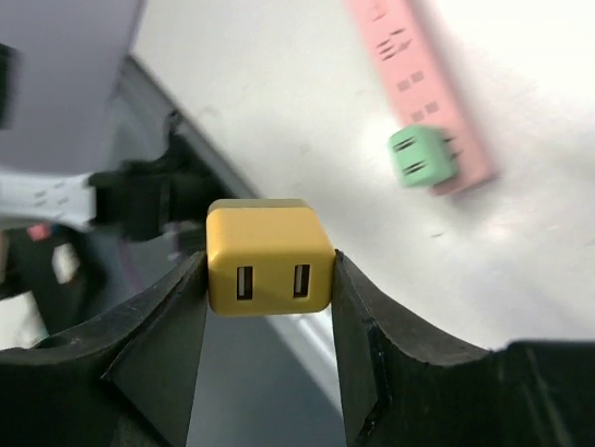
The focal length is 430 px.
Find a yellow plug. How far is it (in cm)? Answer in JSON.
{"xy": [270, 250], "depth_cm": 13.1}
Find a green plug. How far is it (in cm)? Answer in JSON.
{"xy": [425, 163], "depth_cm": 28.9}
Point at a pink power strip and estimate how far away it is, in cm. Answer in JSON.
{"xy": [418, 89], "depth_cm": 33.3}
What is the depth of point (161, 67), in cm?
62.5
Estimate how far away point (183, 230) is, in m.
0.59
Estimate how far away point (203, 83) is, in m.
0.56
